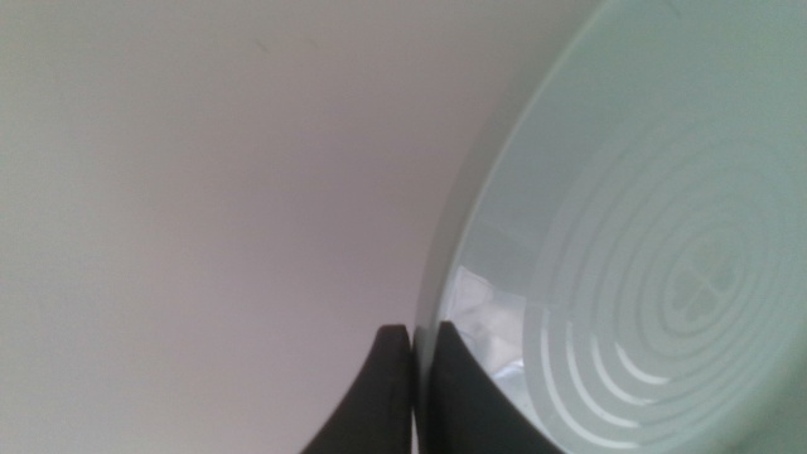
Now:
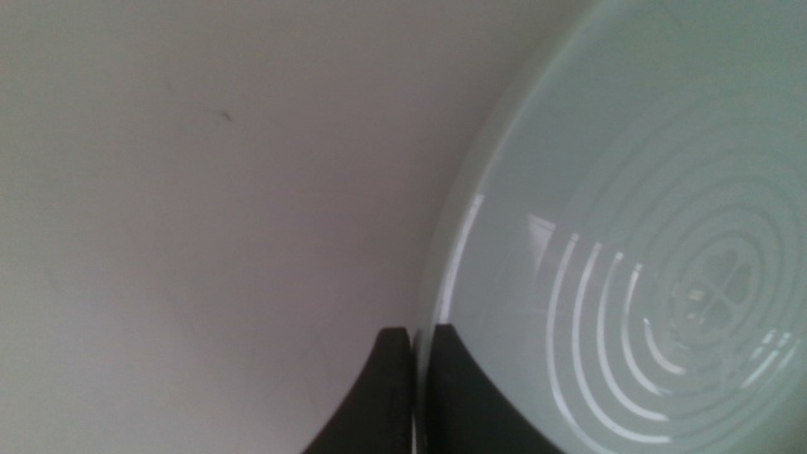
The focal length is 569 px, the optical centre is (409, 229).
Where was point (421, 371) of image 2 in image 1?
on the gripper
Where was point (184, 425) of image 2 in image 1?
out of view
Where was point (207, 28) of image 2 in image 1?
out of view
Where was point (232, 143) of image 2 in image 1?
out of view
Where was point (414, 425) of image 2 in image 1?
on the gripper
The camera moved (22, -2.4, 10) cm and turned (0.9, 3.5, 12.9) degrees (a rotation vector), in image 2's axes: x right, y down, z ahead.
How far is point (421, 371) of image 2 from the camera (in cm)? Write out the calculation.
In image 1: it moves with the camera, so can't triangulate
Estimated depth ~ 11.4 cm
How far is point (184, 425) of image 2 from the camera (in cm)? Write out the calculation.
In image 1: out of view, so can't triangulate
Estimated depth ~ 13.6 cm
